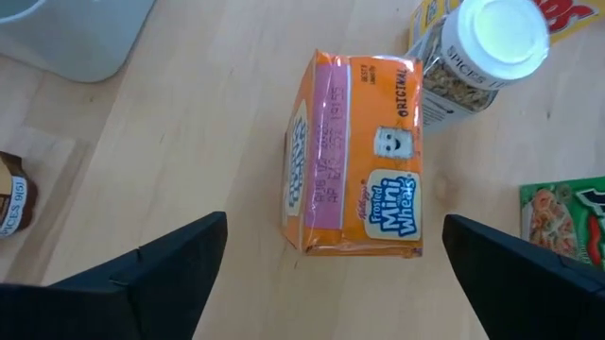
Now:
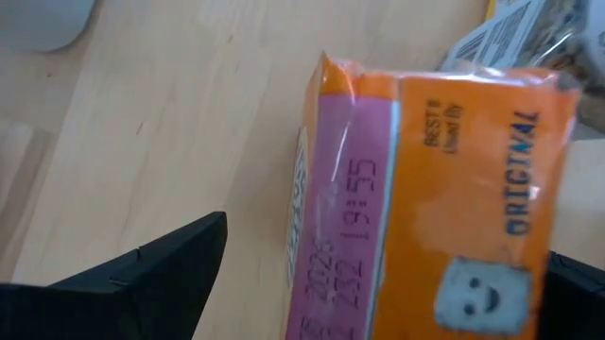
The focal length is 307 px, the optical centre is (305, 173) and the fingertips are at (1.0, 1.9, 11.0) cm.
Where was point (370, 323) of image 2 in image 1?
[347, 154]
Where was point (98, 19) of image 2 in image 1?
[132, 58]
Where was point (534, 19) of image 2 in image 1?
[424, 48]
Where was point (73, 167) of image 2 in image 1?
[106, 170]
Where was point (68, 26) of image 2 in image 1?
[110, 62]
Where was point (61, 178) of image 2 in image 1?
[96, 179]
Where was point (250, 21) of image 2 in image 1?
[245, 58]
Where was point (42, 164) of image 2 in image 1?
[80, 169]
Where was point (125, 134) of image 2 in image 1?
[149, 144]
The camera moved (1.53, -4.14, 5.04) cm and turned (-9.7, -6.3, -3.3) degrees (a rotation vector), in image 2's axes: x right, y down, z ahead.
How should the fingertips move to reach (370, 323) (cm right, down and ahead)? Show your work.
Match in image 1: (347, 154)
Lens distortion: small
Corrected for the turn = (347, 154) rotated by (9.7, 6.3, 3.3) degrees = (386, 103)
Disparity in y = 103 - 323 = -220 px
Pixels from centre = 103 - 173 = -70 px
Depth = (focal length * move down - pixels from centre * move ahead) / disparity = (307 * (-4.14) - (-70) * 5.04) / (-220) = (-1270.98 - (-352.8)) / (-220) = -918.18 / (-220) = 4.2 cm
Right of the camera = (x - centre x) * depth / focal length = (370 - 305) * 4.2 / 307 = 0.9 cm
Down from the camera = (y - centre y) * depth / focal length = (323 - 173) * 4.2 / 307 = 2.1 cm
From the fingertips = (right, down, depth) - fingertips = (0.9, 2.1, 4.2) - (1.0, 1.9, 11.0) = (-0.1, 0.2, -6.8) cm
Is that point where the fingertips would close? no
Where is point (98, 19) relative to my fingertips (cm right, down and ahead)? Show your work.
Match in image 1: (132, 58)
Lens distortion: small
Corrected for the turn = (132, 58) rotated by (9.7, 6.3, 3.3) degrees = (170, -7)
Disparity in x = 170 - 98 = 72 px
Pixels from centre = 170 - 305 = -135 px
Depth = (focal length * move right - pixels from centre * move ahead) / disparity = (307 * 1.53 - (-135) * 5.04) / 72 = (469.71 - (-680.4)) / 72 = 1150.11 / 72 = 16.0 cm
Right of the camera = (x - centre x) * depth / focal length = (98 - 305) * 16.0 / 307 = -10.8 cm
Down from the camera = (y - centre y) * depth / focal length = (19 - 173) * 16.0 / 307 = -8.0 cm
From the fingertips = (right, down, depth) - fingertips = (-10.8, -8.0, 16.0) - (1.0, 1.9, 11.0) = (-11.8, -9.9, 5.0) cm
Is that point where the fingertips would close? no
